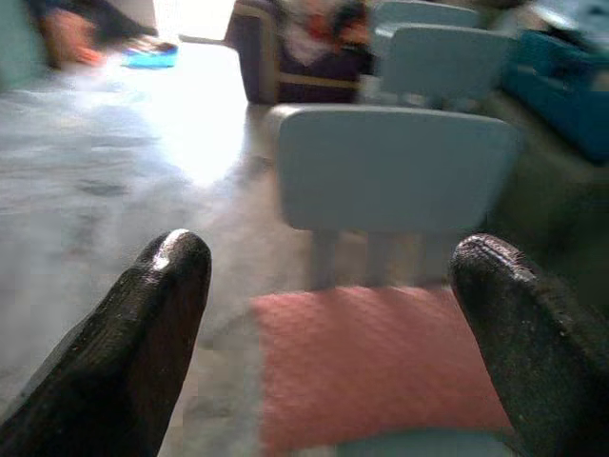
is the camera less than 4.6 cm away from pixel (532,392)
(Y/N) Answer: N
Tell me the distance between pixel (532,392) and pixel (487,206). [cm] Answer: 62.1 cm
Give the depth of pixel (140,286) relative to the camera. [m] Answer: 0.072 m
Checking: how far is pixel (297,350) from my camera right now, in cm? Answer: 56.3 cm
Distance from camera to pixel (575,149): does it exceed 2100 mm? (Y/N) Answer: N
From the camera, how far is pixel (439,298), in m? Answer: 0.651 m
